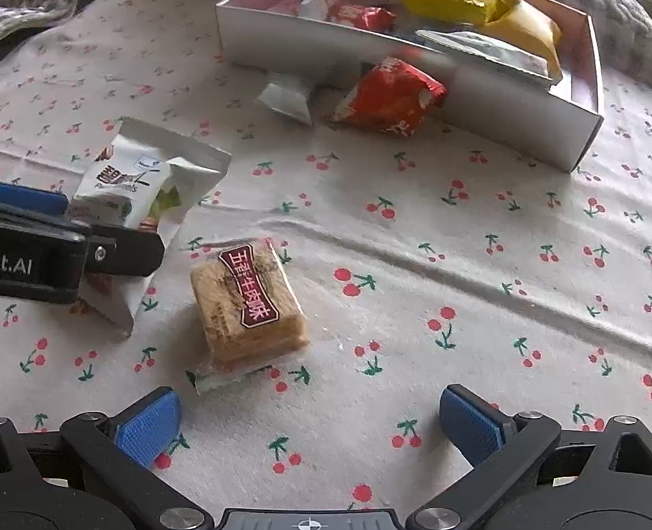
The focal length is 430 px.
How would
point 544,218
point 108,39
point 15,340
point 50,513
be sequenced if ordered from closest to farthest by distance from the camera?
1. point 50,513
2. point 15,340
3. point 544,218
4. point 108,39

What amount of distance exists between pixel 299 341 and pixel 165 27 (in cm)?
34.1

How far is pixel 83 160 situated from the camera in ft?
0.776

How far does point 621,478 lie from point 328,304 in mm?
131

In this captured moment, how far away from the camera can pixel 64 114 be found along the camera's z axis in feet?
0.879

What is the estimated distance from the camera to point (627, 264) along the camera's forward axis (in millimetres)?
193

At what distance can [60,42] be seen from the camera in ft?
1.120

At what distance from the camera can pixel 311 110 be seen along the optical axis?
0.252m

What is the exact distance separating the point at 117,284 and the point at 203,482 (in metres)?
0.085

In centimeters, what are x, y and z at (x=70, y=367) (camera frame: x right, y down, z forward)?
(-10.9, 4.3, 15.9)

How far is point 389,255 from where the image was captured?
0.624ft

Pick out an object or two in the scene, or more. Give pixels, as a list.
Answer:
- clear-wrapped brown snack block (250, 309)

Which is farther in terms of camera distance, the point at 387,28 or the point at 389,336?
the point at 387,28

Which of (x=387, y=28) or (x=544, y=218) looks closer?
(x=544, y=218)

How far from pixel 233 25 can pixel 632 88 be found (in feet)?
1.130

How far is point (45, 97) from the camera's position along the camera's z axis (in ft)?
0.937

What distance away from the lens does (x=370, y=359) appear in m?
0.163

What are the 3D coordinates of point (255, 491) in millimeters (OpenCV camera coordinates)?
(-24, 77, 133)
